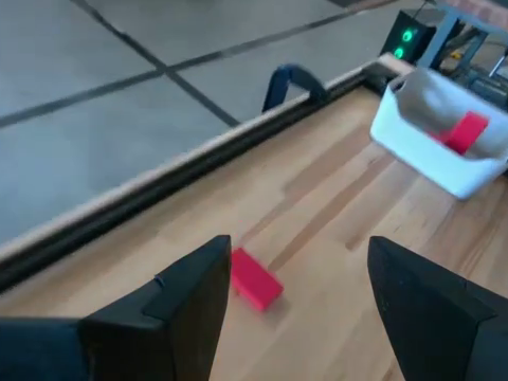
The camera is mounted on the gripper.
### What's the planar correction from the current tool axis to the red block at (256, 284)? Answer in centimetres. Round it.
It's 3 centimetres left and 13 centimetres down.

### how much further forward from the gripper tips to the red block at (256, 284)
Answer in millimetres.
177 millimetres ahead.

